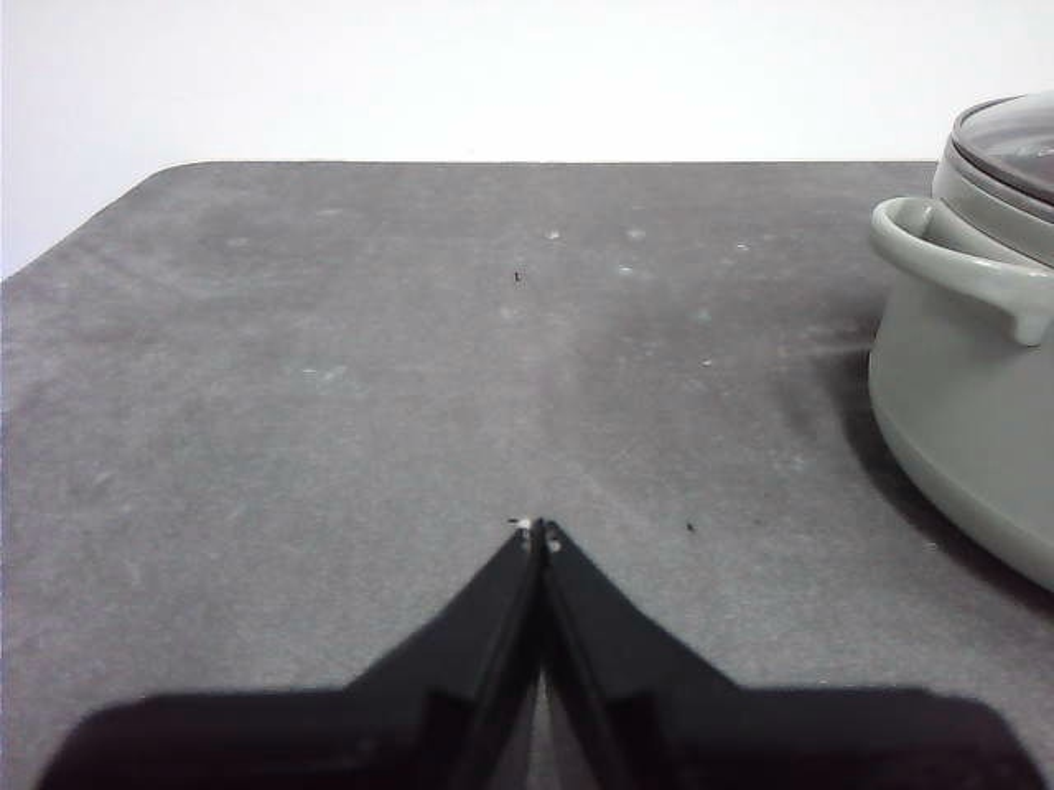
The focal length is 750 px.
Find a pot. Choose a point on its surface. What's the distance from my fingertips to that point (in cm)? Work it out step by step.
Where the fingertips would meet: at (538, 546), depth ≈ 13.3 cm
Pot: at (972, 395), depth ≈ 26.0 cm
Forward = object depth - fingertip depth = 26.0 - 13.3 = 12.7 cm
Right of the fingertips ≈ 15.0 cm
Down from the fingertips ≈ -2.7 cm
Total distance = √(forward² + right² + down²) = √(12.7² + 15.0² + (-2.7)²) = 19.8 cm
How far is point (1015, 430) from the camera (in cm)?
24.7
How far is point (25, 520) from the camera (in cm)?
30.7
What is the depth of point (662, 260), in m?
0.537
